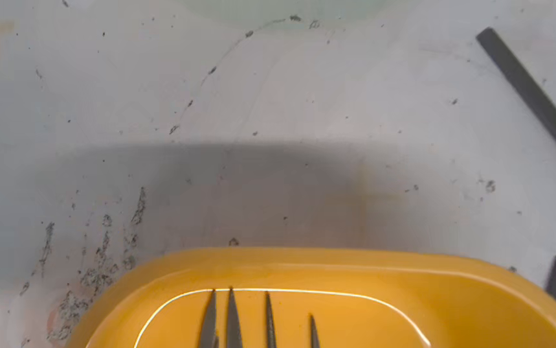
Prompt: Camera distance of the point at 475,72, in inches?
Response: 8.8

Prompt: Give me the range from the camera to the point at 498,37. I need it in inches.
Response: 9.0

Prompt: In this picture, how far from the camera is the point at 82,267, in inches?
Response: 7.1

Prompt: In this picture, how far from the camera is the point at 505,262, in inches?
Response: 8.6

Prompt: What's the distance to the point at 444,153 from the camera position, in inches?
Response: 8.6

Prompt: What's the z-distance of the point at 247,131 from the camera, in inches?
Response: 8.0

